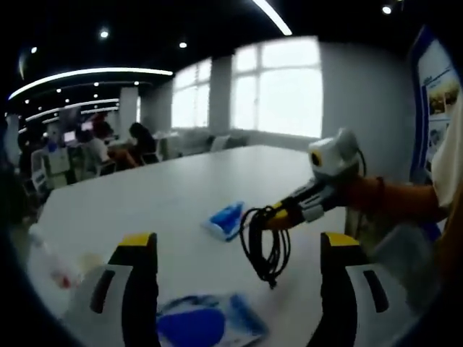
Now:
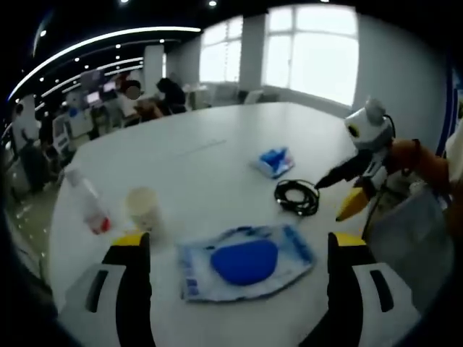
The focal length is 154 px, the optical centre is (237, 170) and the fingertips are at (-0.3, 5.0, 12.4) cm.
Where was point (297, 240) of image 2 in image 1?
[245, 310]
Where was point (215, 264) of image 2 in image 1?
[162, 329]
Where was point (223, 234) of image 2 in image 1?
[170, 302]
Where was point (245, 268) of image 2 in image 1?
[191, 335]
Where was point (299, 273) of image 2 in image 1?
[248, 342]
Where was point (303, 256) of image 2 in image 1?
[252, 327]
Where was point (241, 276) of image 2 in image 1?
[188, 342]
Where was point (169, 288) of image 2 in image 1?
out of view
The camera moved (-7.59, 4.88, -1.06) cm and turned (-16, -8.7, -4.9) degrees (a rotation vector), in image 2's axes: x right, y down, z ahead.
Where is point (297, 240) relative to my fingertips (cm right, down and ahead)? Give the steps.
Match in image 1: (245, 310)
Lens distortion: too large to triangulate
Estimated depth ≈ 22.8 cm
Right of the camera ≈ 10.2 cm
Down from the camera ≈ 11.9 cm
Offset = (right, down, depth) - fingertips = (10.2, 11.9, 22.8) - (-0.3, 5.0, 12.4) = (10.5, 6.9, 10.4) cm
Would closing now pinch that exact spot? no
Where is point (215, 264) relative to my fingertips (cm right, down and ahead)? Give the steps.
Match in image 1: (162, 329)
Lens distortion: too large to triangulate
Estimated depth ≈ 19.9 cm
Right of the camera ≈ -3.4 cm
Down from the camera ≈ 14.3 cm
Offset = (right, down, depth) - fingertips = (-3.4, 14.3, 19.9) - (-0.3, 5.0, 12.4) = (-3.1, 9.3, 7.5) cm
Would closing now pinch that exact spot? no
